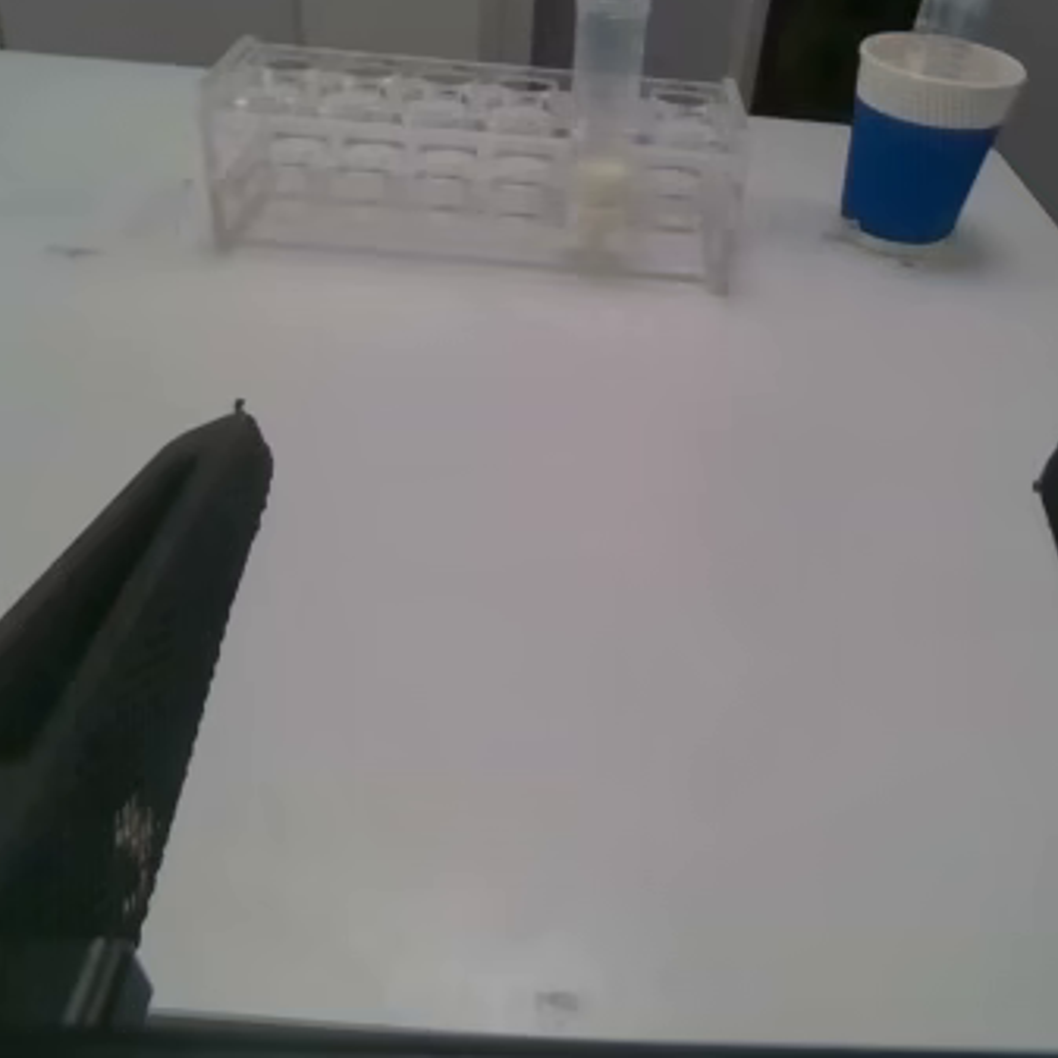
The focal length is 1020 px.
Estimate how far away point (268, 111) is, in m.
0.433
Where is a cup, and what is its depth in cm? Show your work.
Position in the image: (937, 83)
Edges: (919, 248), (946, 40)
Apparent size = √((946 - 919)² + (248 - 40)²) = 210 px
Real size ≈ 9.9 cm
Distance from the camera = focal length × real size / apparent size = 1020 × 9.9 / 210 = 48.1 cm
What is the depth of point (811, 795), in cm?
26.8
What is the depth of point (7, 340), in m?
0.401
